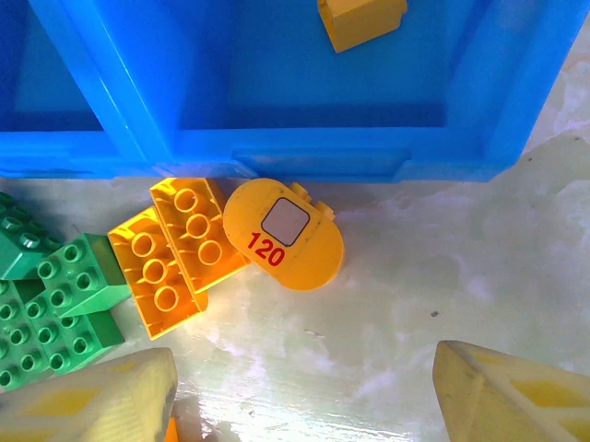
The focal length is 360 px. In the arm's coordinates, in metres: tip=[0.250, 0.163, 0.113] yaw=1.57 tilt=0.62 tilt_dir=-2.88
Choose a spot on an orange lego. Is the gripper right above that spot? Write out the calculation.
Orange lego: at (164, 299)
Where the gripper would land: (339, 320)
Offset right in the picture ≈ -0.089 m
Offset up in the picture ≈ 0.013 m
Picture right, in the arm's axes = (cos(yaw), sin(yaw)) = (cos(1.57), sin(1.57)) = (0.001, 1.000)
Picture up, in the arm's axes = (-sin(yaw), cos(yaw)) = (-1.000, 0.001)
Move = offset right × picture right + offset up × picture up = -0.089 × (0.001, 1.000) + 0.013 × (-1.000, 0.001) = (-0.013, -0.089) m
Target = tip + move = (0.250, 0.163) + (-0.013, -0.089) = (0.237, 0.074) m
Length of the move = √((-0.013)² + (-0.089)²) = 0.090 m
Lined up (within 0.02 m)? 0.090 ≥ 0.02, so no
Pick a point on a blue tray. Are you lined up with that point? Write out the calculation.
Blue tray: at (219, 87)
Where the gripper would land: (339, 320)
Offset right in the picture ≈ -0.059 m
Offset up in the picture ≈ 0.129 m
Picture right, in the arm's axes = (cos(yaw), sin(yaw)) = (cos(1.57), sin(1.57)) = (0.001, 1.000)
Picture up, in the arm's axes = (-sin(yaw), cos(yaw)) = (-1.000, 0.001)
Move = offset right × picture right + offset up × picture up = -0.059 × (0.001, 1.000) + 0.129 × (-1.000, 0.001) = (-0.129, -0.059) m
Target = tip + move = (0.250, 0.163) + (-0.129, -0.059) = (0.121, 0.104) m
Length of the move = √((-0.129)² + (-0.059)²) = 0.142 m
Lined up (within 0.02 m)? 0.142 ≥ 0.02, so no
